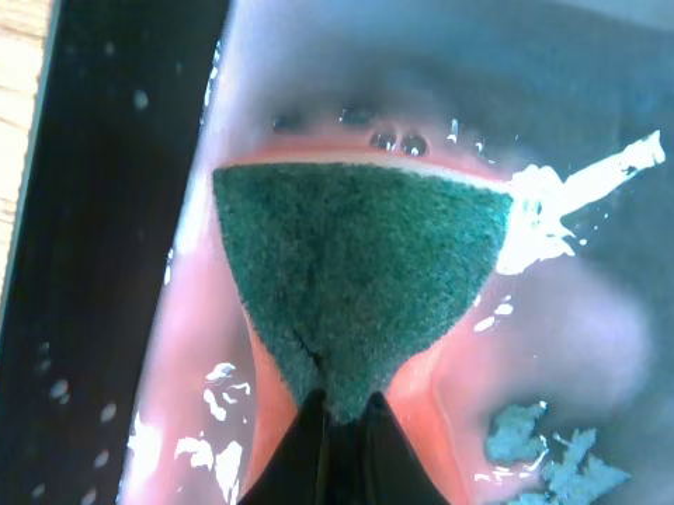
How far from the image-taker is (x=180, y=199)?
113 millimetres

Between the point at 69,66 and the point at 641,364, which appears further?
the point at 641,364

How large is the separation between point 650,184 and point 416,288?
0.198ft

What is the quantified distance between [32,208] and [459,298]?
0.076 m

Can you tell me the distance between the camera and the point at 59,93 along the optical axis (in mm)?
73

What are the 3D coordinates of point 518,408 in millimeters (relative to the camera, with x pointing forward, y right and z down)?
(106, 43, 37)

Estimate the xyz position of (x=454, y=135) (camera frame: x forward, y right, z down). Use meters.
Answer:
(0.104, 0.027, -0.027)

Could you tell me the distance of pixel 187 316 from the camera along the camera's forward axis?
0.385ft

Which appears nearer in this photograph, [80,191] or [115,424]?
[80,191]

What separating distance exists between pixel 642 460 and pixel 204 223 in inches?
4.62

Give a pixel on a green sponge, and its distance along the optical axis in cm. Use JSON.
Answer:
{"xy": [357, 274], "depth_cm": 8.2}

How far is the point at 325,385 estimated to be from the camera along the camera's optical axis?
0.274 feet

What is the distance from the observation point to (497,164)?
103 mm

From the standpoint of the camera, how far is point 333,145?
108 mm

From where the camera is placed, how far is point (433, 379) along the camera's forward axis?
10.7cm

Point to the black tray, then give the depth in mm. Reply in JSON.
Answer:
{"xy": [77, 253], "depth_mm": 88}

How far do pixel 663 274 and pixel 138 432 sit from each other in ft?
0.441

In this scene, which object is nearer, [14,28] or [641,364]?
[641,364]

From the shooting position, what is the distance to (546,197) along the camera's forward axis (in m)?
0.101
